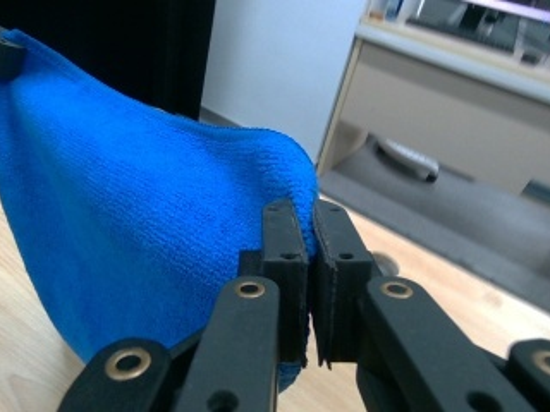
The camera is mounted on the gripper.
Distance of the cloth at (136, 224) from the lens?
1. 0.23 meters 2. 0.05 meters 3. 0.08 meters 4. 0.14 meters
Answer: 4
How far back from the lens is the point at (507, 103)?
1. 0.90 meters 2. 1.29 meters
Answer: 2
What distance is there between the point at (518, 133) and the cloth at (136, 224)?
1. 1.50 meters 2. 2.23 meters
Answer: 1
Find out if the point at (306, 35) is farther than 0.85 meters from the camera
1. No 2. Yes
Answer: 2
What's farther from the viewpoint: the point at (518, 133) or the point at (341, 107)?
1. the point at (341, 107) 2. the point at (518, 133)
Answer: 1
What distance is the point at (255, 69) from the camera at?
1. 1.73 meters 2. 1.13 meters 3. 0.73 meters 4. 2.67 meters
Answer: 1
